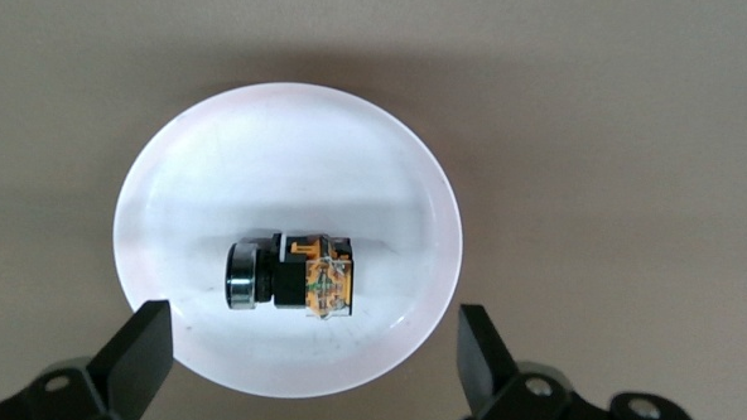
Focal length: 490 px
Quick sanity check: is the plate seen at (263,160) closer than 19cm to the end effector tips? yep
